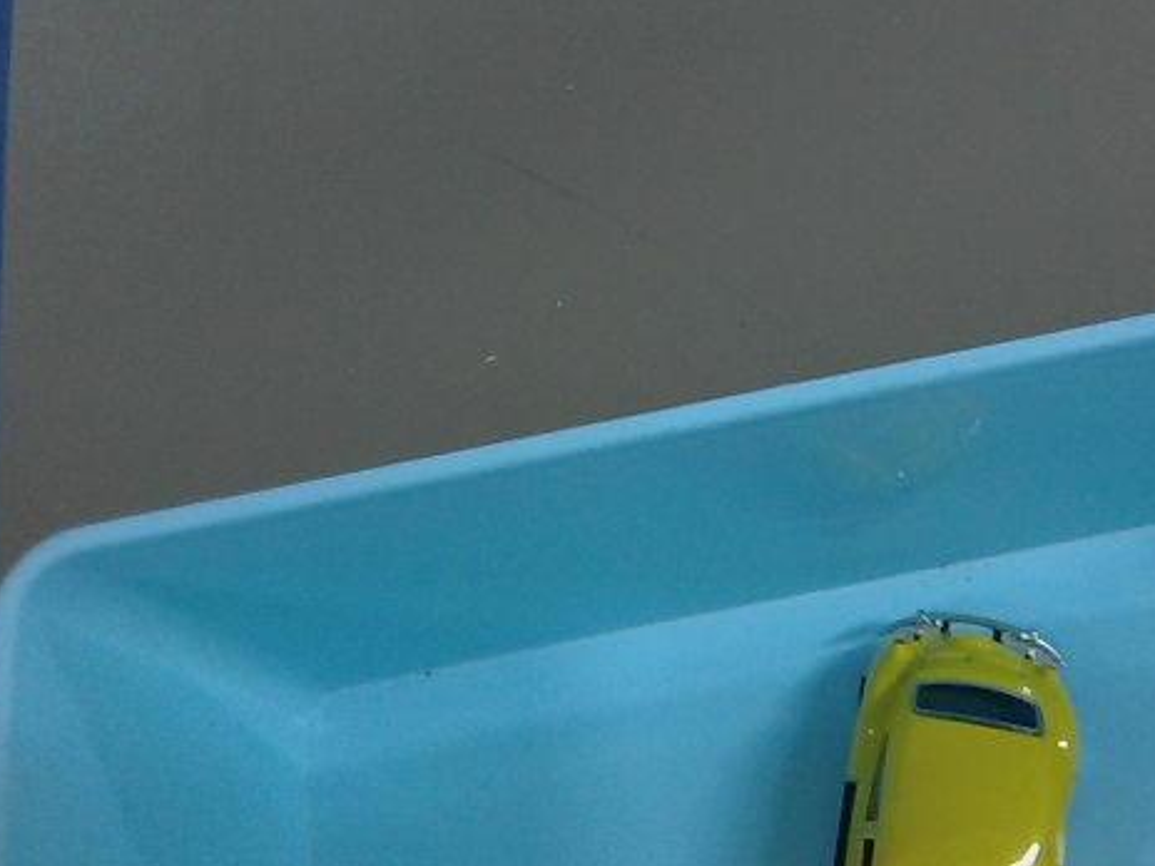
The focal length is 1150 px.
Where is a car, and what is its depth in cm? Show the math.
Position in the image: (962, 750)
Endpoints: (843, 793), (1063, 820)
Span in the image = sqrt((1063 - 843)**2 + (820 - 793)**2) = 222 px
Physical span ~ 4.7 cm
Distance = focal length * physical span / span in the image = 1150 * 4.7 / 222 = 24.3 cm
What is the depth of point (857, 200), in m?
0.34
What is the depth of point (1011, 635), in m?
0.27
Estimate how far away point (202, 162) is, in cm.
36.6
